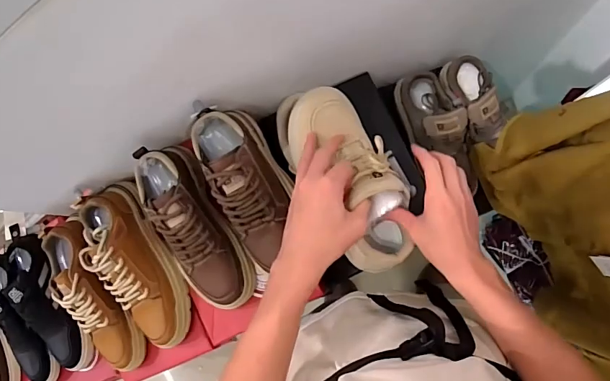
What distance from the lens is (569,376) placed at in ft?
1.27

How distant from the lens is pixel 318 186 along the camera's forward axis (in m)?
0.50

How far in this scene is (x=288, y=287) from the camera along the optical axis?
0.47 m

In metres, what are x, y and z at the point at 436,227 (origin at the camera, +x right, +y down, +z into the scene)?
(0.157, 0.043, 0.515)

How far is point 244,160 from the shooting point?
591 millimetres

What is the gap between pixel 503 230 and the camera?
1310 millimetres

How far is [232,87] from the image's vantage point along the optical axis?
666 millimetres

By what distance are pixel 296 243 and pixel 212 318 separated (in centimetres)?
28.2

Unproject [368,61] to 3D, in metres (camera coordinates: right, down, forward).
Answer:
(0.106, -0.237, 0.786)

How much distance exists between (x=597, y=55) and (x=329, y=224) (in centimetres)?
89.4

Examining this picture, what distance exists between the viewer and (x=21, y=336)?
694 millimetres

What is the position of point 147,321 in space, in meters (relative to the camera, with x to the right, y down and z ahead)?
(-0.261, 0.198, 0.666)

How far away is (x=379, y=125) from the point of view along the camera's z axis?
75.5 cm

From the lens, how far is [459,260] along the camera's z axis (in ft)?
1.64
